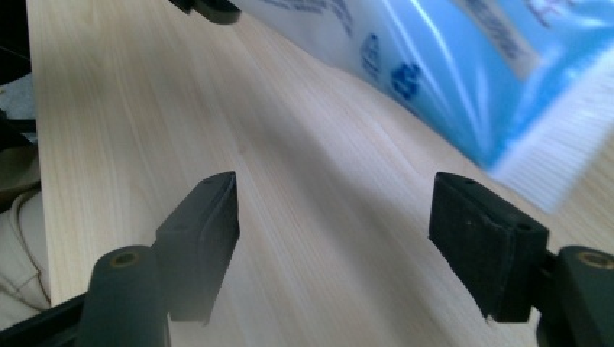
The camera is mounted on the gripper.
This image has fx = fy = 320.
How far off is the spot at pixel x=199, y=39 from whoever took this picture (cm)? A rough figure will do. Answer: ~27 cm
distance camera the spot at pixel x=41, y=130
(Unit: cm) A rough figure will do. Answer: ~27 cm
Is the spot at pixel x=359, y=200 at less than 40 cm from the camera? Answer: Yes
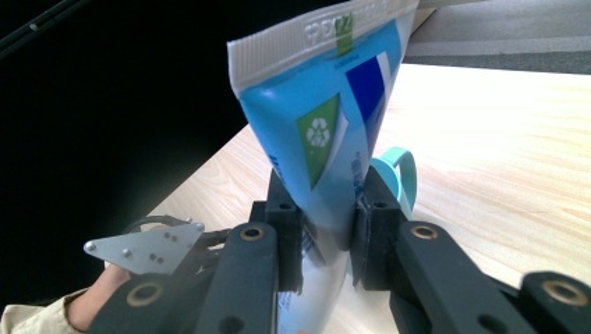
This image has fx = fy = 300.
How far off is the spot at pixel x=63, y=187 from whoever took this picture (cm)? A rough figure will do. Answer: ~107 cm
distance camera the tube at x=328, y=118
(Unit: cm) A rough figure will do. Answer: ~7 cm
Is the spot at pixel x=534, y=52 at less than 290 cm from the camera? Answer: Yes
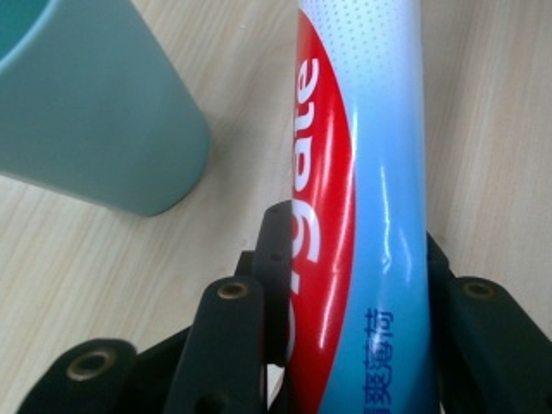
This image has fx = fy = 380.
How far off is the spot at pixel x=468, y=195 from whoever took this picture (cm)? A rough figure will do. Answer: ~15 cm
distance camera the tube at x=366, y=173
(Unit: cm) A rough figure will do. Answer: ~7 cm
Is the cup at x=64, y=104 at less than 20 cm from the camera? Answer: Yes
